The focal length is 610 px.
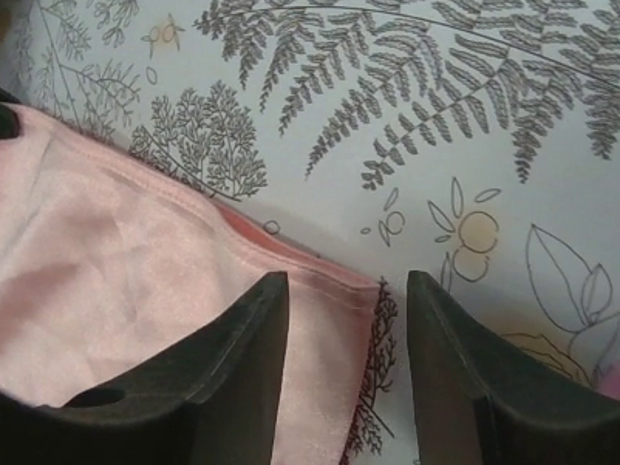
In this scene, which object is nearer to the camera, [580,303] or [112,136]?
[580,303]

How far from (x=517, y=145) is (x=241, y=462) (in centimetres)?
9.7

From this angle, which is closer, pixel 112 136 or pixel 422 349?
pixel 422 349

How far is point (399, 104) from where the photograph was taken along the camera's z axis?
0.166 meters

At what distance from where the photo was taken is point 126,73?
0.822ft

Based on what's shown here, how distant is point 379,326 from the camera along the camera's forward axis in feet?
0.541

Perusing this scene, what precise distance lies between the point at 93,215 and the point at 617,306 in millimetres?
194

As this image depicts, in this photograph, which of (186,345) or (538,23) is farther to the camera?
(538,23)

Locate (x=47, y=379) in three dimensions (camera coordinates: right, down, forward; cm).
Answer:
(-10.9, 6.1, 26.2)

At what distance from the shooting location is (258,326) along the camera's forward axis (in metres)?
0.107

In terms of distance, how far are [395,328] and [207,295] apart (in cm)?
7.1

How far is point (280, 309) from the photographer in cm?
13.2

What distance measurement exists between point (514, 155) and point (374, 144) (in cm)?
4.1

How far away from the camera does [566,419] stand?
6.4 centimetres

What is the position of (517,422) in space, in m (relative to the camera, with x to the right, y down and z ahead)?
(0.020, 0.018, 0.058)

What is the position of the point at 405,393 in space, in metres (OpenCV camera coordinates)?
(0.025, 0.042, 0.158)

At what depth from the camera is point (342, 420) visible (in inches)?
6.60

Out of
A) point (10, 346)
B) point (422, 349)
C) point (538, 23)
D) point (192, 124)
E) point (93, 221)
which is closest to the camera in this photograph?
point (422, 349)

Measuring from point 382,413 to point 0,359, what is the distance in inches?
7.96

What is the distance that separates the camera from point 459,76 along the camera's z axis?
0.155 m

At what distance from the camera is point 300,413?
175 mm

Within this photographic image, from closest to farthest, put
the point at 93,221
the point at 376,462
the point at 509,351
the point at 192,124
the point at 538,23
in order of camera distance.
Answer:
the point at 509,351 < the point at 538,23 < the point at 376,462 < the point at 192,124 < the point at 93,221

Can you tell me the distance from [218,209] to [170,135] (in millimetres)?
43
